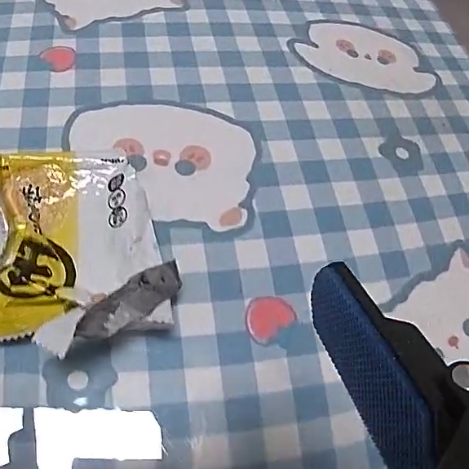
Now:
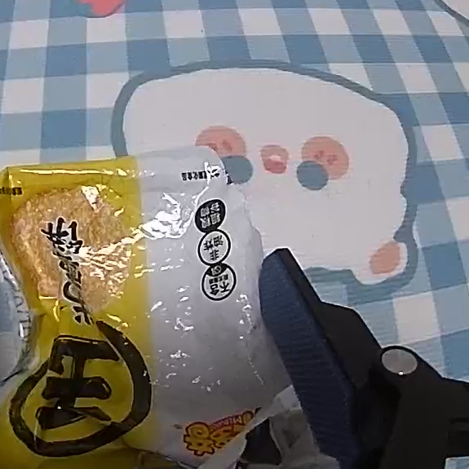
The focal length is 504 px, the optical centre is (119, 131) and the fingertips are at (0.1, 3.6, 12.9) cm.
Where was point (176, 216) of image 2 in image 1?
[96, 182]
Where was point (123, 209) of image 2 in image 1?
[66, 179]
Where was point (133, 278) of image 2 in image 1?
[69, 215]
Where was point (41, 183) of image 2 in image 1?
[19, 163]
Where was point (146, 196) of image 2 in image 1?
[80, 172]
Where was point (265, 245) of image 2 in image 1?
[150, 202]
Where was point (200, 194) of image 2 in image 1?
[111, 170]
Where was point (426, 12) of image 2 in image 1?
[288, 67]
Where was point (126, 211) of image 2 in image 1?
[68, 180]
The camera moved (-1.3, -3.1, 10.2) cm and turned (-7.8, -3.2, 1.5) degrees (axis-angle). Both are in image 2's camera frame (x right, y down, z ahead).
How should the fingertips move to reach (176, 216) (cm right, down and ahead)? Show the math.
In image 1: (96, 182)
Lens distortion: small
With the camera's turn undone = (96, 182) rotated by (7.8, 3.2, -1.5) degrees = (125, 113)
Shift in y = 113 - 216 = -103 px
Pixels from centre = 113 - 131 = -18 px
Depth = (focal length * move down - pixels from centre * move ahead) / shift = (504 * (-3.1) - (-18) * 10.2) / (-103) = (-1562.4 - (-183.6)) / (-103) = -1378.8 / (-103) = 13.4 cm
Right of the camera = (x - centre x) * depth / focal length = (176 - 119) * 13.4 / 504 = 1.5 cm
Down from the camera = (y - centre y) * depth / focal length = (216 - 131) * 13.4 / 504 = 2.3 cm
Offset = (right, down, depth) - fingertips = (1.5, 2.3, 13.4) - (0.1, 3.6, 12.9) = (1.4, -1.3, 0.5) cm
If I closed now, would that point be between the fingertips? maybe
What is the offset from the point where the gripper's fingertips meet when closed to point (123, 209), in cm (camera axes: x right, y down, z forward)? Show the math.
In image 1: (66, 179)
Lens distortion: small
With the camera's turn undone = (66, 179) rotated by (7.8, 3.2, -1.5) degrees = (95, 111)
Shift in y = 111 - 209 = -98 px
Pixels from centre = 111 - 131 = -20 px
Depth = (focal length * move down - pixels from centre * move ahead) / shift = (504 * (-3.1) - (-20) * 10.2) / (-98) = (-1562.4 - (-204)) / (-98) = -1358.4 / (-98) = 13.9 cm
Right of the camera = (x - centre x) * depth / focal length = (123 - 119) * 13.9 / 504 = 0.1 cm
Down from the camera = (y - centre y) * depth / focal length = (209 - 131) * 13.9 / 504 = 2.2 cm
Offset = (right, down, depth) - fingertips = (0.1, 2.2, 13.9) - (0.1, 3.6, 12.9) = (0.0, -1.4, 1.0) cm
If I closed now, would that point be between the fingertips? maybe
